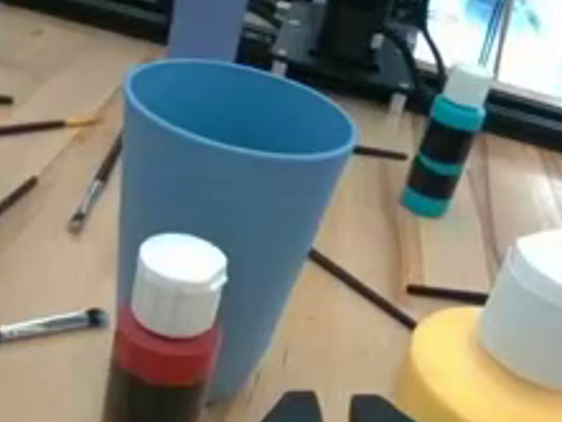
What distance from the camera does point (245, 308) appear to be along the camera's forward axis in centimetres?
30.6

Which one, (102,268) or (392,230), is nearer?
(102,268)

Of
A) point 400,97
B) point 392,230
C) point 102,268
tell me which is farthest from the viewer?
point 400,97

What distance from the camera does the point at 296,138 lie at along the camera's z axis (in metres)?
0.34

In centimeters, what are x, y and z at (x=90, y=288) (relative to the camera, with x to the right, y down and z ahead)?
(-9.1, 3.8, 39.1)

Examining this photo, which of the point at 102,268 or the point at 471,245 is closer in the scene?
the point at 102,268

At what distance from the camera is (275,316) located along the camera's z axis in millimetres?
325

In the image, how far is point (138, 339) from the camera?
245 mm

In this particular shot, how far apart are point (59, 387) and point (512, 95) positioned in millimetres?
580

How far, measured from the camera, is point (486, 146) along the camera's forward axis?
71.4 cm

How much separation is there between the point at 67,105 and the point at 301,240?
33.0cm

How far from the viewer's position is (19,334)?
34.6 centimetres

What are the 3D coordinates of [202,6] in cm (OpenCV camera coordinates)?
(-5.4, -13.8, 57.8)

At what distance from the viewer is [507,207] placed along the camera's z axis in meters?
0.60

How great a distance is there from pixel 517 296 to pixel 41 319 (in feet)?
0.83

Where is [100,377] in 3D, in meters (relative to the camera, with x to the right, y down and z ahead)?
(-0.075, 0.070, 0.337)

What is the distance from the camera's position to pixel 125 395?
0.834ft

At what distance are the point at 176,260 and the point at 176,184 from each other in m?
0.04

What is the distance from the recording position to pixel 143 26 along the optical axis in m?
0.74

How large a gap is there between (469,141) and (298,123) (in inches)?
9.12

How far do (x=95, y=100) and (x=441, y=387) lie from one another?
0.49m

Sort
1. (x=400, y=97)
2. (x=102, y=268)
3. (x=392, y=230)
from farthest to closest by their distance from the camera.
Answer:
(x=400, y=97)
(x=392, y=230)
(x=102, y=268)
